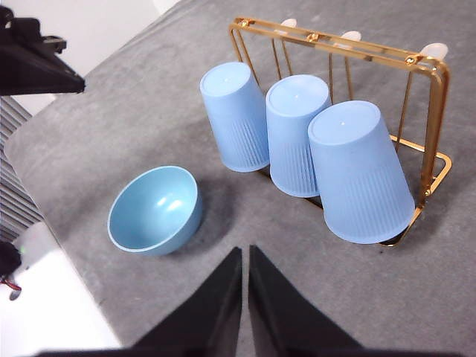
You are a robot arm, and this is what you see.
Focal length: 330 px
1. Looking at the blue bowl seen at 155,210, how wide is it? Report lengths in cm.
11.9 centimeters
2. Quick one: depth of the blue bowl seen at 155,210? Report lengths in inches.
17.8 inches
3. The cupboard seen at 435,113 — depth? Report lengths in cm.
25.0 centimeters
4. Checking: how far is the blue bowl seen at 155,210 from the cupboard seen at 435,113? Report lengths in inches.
13.5 inches
